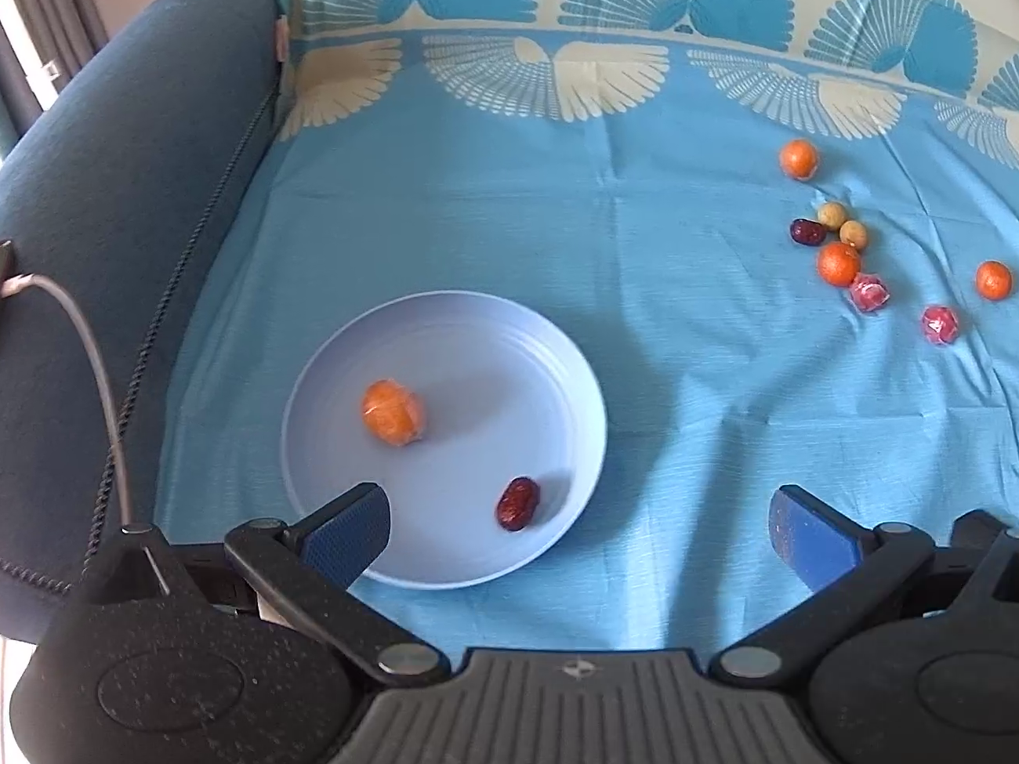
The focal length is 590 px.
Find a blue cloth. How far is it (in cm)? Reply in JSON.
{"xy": [641, 226], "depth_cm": 46.8}
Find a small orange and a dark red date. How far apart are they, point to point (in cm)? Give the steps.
Small orange: at (837, 258), depth ≈ 43.1 cm
Dark red date: at (520, 498), depth ≈ 31.6 cm
Difference across the image ≈ 28.4 cm
Depth difference = 43.1 − 31.6 = 11.5 cm
Total distance = √(difference across the image² + depth difference²) = √(28.4² + 11.5²) = 30.6 cm
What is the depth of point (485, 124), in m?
0.527
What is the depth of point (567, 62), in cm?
58.0
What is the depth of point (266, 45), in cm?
48.2
